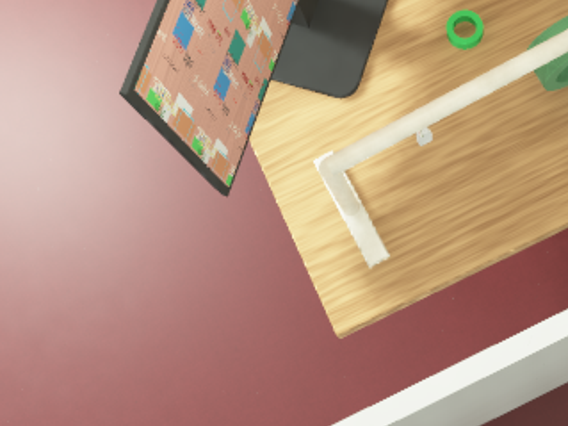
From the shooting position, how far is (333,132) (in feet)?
4.626

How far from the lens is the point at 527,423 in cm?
188.4

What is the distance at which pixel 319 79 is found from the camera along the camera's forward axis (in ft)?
4.659

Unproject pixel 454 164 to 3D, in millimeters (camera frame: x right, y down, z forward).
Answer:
(222, -62, 1369)

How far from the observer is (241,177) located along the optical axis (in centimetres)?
208.8

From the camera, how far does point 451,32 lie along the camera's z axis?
4.564ft

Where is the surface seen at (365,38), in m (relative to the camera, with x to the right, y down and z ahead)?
(0.110, -0.235, 1.421)

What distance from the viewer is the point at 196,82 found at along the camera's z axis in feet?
3.553

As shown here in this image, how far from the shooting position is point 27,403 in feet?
6.778

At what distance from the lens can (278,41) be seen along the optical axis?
1.297m

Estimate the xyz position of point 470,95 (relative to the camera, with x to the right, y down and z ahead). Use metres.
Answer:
(0.207, -0.130, 1.164)

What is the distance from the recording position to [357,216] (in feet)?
4.483
